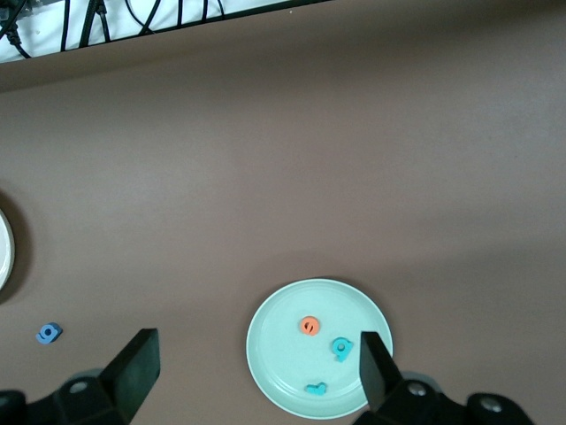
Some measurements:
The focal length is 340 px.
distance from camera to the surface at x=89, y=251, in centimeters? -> That's 50.3 centimeters.
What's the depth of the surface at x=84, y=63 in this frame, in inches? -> Its depth is about 19.2 inches.
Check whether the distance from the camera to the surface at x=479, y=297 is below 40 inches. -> yes
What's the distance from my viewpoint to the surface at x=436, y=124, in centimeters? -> Approximately 45.6 centimeters.
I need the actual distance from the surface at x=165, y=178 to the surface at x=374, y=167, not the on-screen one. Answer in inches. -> About 11.5 inches apart.
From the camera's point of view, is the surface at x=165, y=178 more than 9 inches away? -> yes
